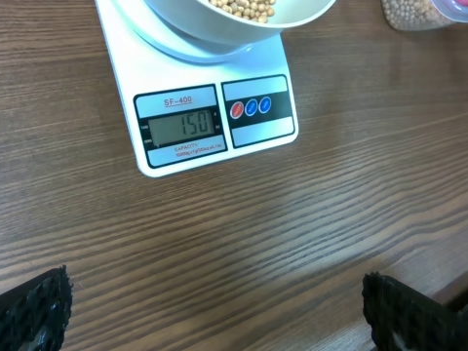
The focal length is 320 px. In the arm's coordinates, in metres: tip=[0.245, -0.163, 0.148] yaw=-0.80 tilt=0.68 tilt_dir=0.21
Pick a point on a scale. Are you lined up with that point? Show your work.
Scale: at (206, 91)
Going straight down, the gripper lands at: (139, 240)
Gap right in the image ≈ 0.043 m
Gap up in the image ≈ 0.117 m
Image right, in the arm's axes = (cos(yaw), sin(yaw)) = (cos(-0.80), sin(-0.80)) = (0.697, -0.717)
Image up, in the arm's axes = (-sin(yaw), cos(yaw)) = (0.717, 0.697)
Move = gap right × image right + gap up × image up = 0.043 × (0.697, -0.717) + 0.117 × (0.717, 0.697) = (0.114, 0.051) m
New position = tip + move = (0.245, -0.163) + (0.114, 0.051) = (0.359, -0.112) m
Distance to move = √(0.114² + 0.051²) = 0.125 m
Lined up (within 0.02 m)? 0.125 ≥ 0.02, so no
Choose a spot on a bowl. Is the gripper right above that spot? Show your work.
Bowl: at (192, 15)
Going straight down, the gripper lands at: (139, 240)
Gap right in the image ≈ 0.011 m
Gap up in the image ≈ 0.136 m
Image right, in the arm's axes = (cos(yaw), sin(yaw)) = (cos(-0.80), sin(-0.80)) = (0.697, -0.717)
Image up, in the arm's axes = (-sin(yaw), cos(yaw)) = (0.717, 0.697)
Move = gap right × image right + gap up × image up = 0.011 × (0.697, -0.717) + 0.136 × (0.717, 0.697) = (0.105, 0.087) m
New position = tip + move = (0.245, -0.163) + (0.105, 0.087) = (0.350, -0.076) m
Distance to move = √(0.105² + 0.087²) = 0.136 m
Lined up (within 0.02 m)? 0.136 ≥ 0.02, so no
